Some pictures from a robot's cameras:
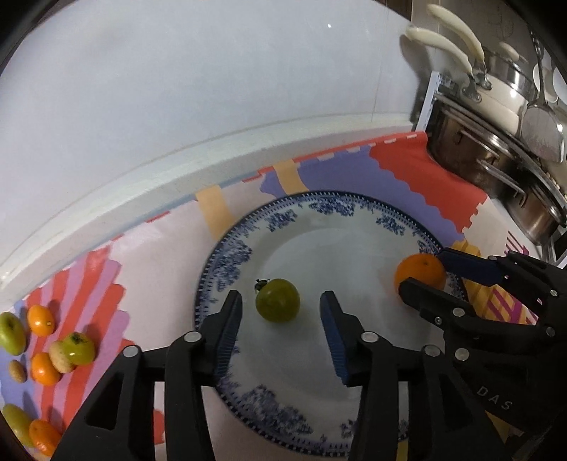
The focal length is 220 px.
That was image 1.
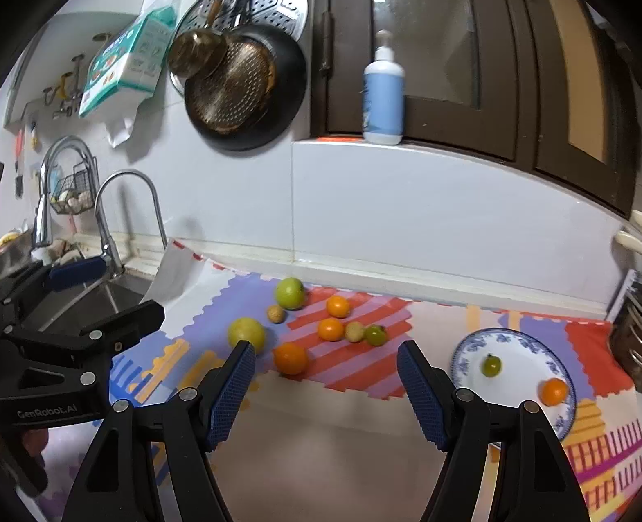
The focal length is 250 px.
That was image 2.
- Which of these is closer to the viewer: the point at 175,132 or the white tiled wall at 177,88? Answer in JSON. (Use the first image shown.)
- {"result": "white tiled wall at 177,88"}
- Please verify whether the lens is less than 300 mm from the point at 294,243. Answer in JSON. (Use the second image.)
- {"result": false}
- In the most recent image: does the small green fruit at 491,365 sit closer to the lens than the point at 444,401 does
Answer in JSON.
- {"result": false}
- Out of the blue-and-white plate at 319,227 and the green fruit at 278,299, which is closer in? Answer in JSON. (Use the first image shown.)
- {"result": "green fruit"}
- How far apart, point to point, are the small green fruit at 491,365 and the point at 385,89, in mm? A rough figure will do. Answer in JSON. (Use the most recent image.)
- {"result_mm": 388}
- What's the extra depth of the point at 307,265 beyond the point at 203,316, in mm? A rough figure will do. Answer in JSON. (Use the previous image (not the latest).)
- {"result_mm": 37}
